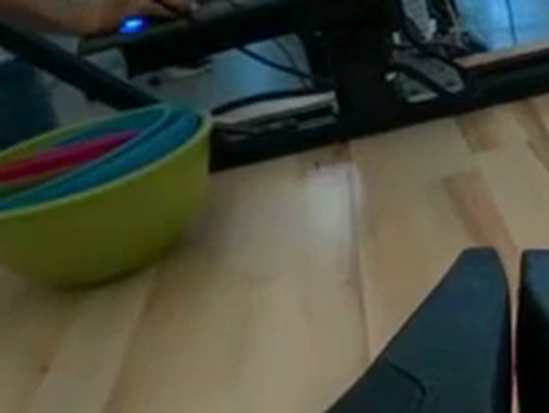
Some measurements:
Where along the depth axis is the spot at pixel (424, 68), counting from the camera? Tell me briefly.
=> Somewhere near 796 millimetres.
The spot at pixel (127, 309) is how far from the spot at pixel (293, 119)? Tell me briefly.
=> Roughly 300 millimetres.
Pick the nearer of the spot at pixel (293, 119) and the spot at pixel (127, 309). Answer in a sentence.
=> The spot at pixel (127, 309) sits closer.
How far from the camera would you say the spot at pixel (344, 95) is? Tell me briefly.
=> About 752 millimetres.
